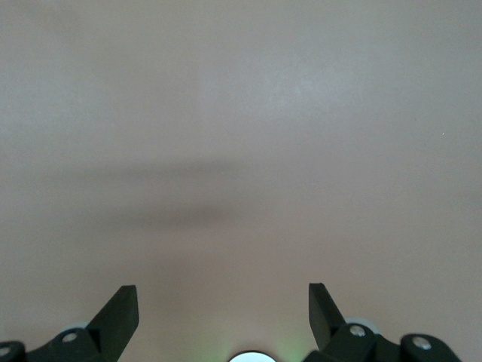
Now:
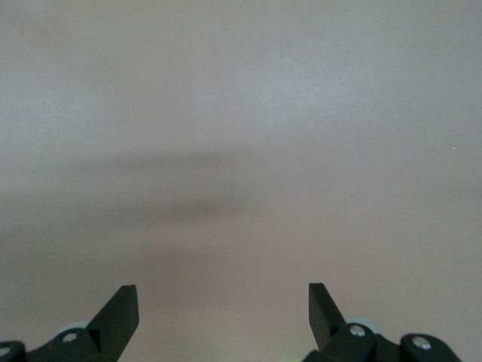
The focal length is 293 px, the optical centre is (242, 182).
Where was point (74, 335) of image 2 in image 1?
on the gripper
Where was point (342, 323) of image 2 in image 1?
on the gripper
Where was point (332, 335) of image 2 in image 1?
on the gripper
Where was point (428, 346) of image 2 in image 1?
on the gripper
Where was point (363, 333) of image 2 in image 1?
on the gripper
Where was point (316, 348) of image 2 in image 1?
on the gripper
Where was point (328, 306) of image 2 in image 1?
on the gripper
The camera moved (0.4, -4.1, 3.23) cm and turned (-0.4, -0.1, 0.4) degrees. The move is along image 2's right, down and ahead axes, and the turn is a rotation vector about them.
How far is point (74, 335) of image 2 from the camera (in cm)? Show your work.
Match in image 1: it moves with the camera, so can't triangulate
Estimated depth ~ 10.4 cm
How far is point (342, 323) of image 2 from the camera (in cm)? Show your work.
Match in image 1: it moves with the camera, so can't triangulate
Estimated depth ~ 11.3 cm
